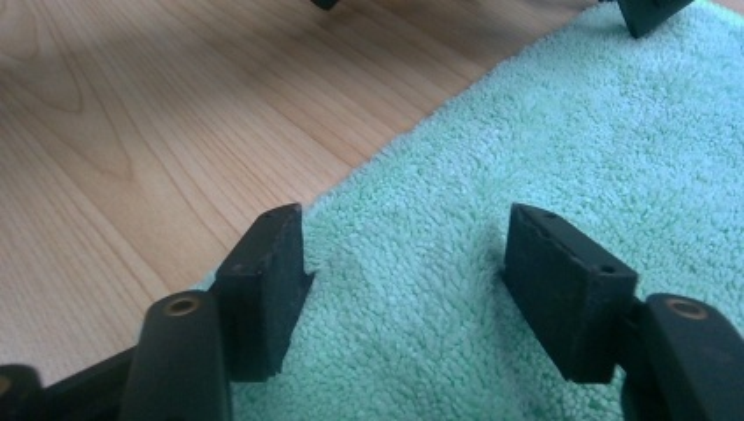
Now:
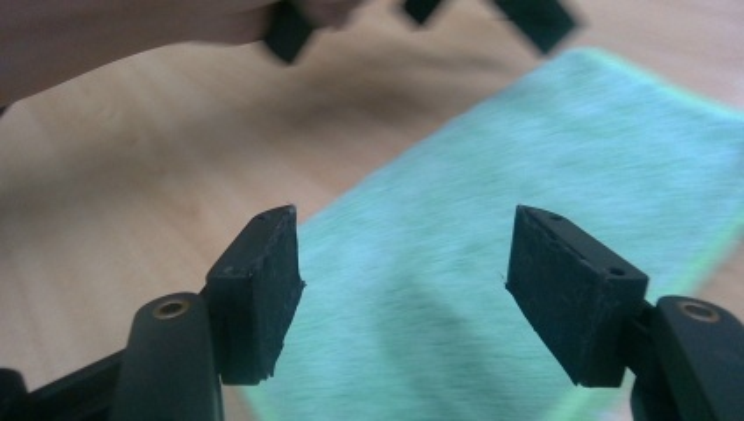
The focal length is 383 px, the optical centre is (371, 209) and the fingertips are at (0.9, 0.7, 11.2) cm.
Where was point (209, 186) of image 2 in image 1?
[154, 139]
